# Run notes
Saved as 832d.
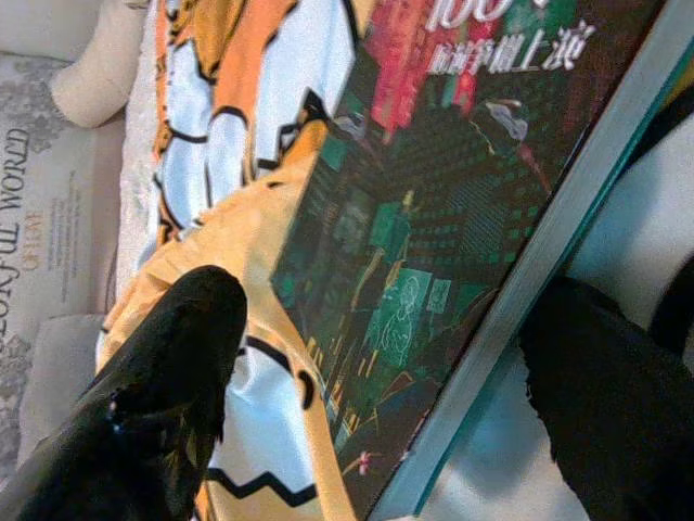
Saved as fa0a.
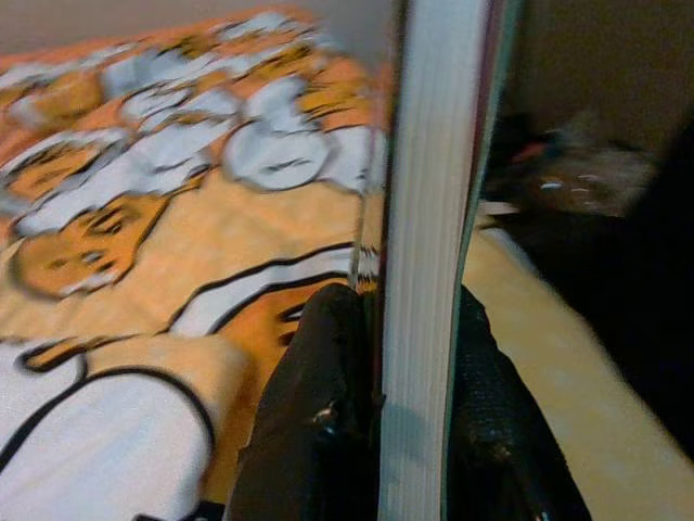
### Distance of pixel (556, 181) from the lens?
About 0.889 m from the camera.

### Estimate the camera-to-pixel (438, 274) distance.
About 0.061 m from the camera.

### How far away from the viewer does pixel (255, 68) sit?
Its depth is about 0.700 m.

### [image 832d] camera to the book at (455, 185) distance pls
0.103 m.

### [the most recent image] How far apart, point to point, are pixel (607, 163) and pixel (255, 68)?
Looks like 0.702 m.

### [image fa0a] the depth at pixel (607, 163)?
Depth: 0.873 m.

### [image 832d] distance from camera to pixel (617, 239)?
Looks like 0.097 m.

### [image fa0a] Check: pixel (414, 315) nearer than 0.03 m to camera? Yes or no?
no

